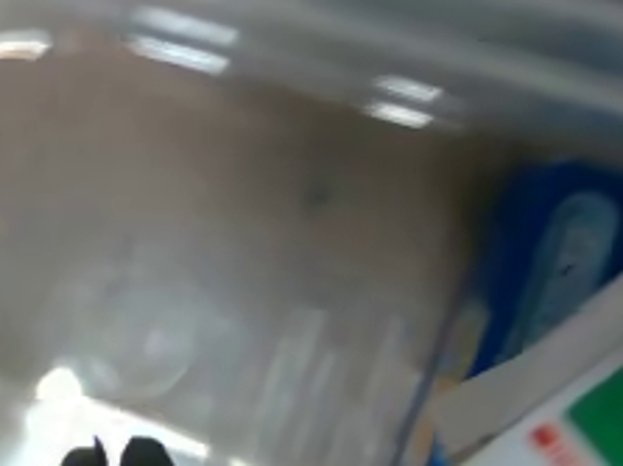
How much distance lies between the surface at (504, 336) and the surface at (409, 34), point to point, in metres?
0.059
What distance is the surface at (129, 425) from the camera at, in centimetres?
17.7
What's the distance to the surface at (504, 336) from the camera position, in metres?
0.146
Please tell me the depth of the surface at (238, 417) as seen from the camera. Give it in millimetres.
178
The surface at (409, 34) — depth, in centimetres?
17.3
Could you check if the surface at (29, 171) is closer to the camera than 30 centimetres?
yep
